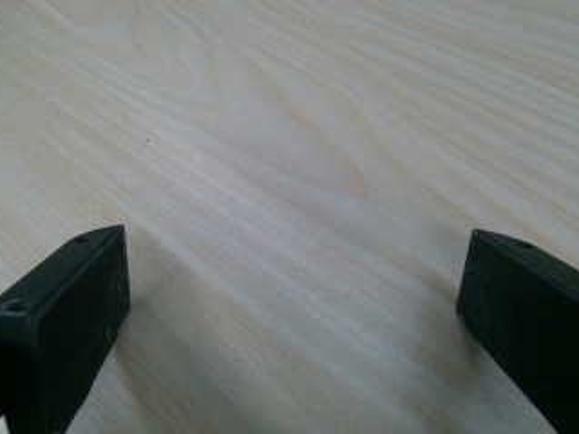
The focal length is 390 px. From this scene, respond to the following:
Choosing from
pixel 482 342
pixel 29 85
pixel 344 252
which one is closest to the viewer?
pixel 482 342

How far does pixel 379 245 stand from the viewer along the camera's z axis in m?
0.113

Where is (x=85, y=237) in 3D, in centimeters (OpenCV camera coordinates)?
(-4.0, 0.4, 7.3)

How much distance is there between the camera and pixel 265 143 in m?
0.126

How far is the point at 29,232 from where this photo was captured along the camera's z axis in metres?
0.105

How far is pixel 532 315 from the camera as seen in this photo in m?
0.072

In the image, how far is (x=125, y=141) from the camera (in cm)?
12.3

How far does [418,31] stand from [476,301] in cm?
11.6

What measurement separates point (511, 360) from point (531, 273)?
0.059ft

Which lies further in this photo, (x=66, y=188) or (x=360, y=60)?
(x=360, y=60)

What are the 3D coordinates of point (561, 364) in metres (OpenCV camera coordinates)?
(0.043, 0.024, 0.066)

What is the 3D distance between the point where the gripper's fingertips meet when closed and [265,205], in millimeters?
12

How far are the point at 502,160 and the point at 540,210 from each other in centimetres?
1.9

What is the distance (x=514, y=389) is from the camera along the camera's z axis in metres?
0.097

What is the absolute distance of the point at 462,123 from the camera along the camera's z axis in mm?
136

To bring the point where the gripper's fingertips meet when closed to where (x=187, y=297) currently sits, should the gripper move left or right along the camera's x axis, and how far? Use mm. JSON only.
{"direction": "left", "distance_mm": 25}

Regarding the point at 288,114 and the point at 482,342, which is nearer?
the point at 482,342

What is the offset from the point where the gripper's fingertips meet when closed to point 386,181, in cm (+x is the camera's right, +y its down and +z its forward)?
(3.1, -1.7, 1.0)

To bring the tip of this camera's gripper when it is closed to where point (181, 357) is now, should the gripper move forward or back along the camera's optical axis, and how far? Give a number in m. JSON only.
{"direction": "back", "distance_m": 0.019}

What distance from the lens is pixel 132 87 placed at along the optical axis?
0.134 m

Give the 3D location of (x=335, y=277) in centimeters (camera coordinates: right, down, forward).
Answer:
(1.2, 1.6, 10.7)

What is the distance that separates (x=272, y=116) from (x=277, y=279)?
0.057 m

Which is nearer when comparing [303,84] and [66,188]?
[66,188]

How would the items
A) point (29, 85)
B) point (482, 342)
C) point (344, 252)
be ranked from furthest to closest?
point (29, 85)
point (344, 252)
point (482, 342)

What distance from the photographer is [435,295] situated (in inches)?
4.20

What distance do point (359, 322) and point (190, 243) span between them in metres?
0.049
